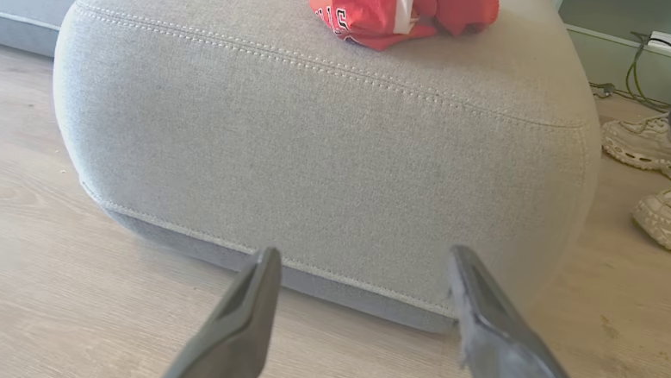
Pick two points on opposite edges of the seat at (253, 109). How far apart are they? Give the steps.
Actual size ≈ 53.0 cm
Opposite edges: (53, 79), (598, 161)
Size in the image = √((598 - 53)² + (161 - 79)²) = 551 px
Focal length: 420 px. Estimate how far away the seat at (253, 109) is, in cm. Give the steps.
Depth = focal length × actual size / size in the image = 420 × 53.0 / 551 = 40.4 cm
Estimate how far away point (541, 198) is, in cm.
36.5
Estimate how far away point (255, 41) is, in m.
0.368
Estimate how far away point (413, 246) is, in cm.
41.1
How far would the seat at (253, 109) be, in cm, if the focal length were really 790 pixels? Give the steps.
Depth = focal length × actual size / size in the image = 790 × 53.0 / 551 = 76.0 cm
